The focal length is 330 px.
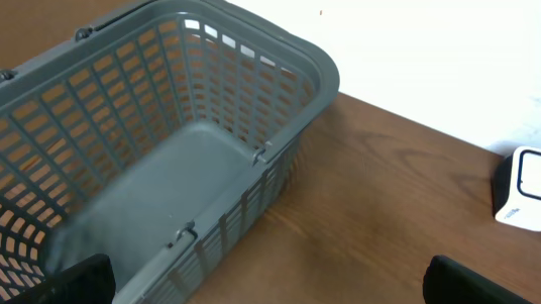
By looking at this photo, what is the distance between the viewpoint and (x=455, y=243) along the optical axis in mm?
557

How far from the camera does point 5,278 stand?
380 millimetres

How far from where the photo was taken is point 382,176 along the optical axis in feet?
2.065

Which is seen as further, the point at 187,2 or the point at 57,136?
the point at 187,2

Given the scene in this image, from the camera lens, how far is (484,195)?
61.4 centimetres

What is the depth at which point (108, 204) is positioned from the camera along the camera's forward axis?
537mm

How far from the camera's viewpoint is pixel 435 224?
57.6cm

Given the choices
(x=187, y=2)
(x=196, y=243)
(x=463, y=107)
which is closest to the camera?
(x=196, y=243)

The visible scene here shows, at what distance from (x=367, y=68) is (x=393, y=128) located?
0.453ft

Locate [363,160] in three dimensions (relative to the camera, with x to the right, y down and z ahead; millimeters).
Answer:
(184, 16, 650)

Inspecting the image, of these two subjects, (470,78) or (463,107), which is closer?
(470,78)

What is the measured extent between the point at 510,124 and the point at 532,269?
25.9 cm

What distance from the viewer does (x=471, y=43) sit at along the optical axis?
1.804 feet

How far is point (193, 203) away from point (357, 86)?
1.416 feet

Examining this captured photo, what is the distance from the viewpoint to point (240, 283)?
0.504 meters

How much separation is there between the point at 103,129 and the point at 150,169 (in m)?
0.122

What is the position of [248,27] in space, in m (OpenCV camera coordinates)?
(-0.029, -0.162, 0.429)

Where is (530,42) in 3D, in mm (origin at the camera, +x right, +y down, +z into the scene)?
(401, -168, 508)

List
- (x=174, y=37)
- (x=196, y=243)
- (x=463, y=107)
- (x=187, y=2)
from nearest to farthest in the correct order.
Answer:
(x=196, y=243), (x=187, y=2), (x=174, y=37), (x=463, y=107)

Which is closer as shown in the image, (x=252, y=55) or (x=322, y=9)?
(x=252, y=55)

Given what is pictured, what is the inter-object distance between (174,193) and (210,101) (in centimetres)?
17.4

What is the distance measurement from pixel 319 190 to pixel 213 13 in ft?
1.137

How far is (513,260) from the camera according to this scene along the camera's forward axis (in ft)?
1.788
